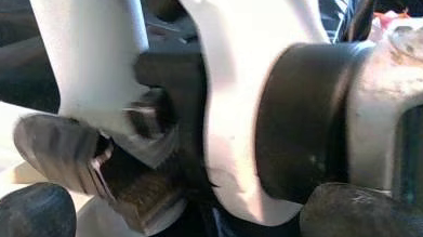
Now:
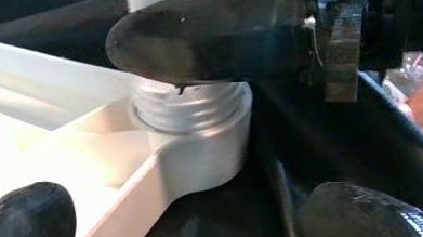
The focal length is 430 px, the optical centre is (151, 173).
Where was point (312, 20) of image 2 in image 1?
moved
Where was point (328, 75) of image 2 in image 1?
moved
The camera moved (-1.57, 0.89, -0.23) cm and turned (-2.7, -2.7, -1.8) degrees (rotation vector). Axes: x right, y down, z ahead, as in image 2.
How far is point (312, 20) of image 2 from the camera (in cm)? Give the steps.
Match in image 1: it moved, so can't triangulate
Estimated depth: about 10.6 cm
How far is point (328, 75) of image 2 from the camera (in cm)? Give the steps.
Match in image 1: it moved, so can't triangulate
Estimated depth: about 10.6 cm
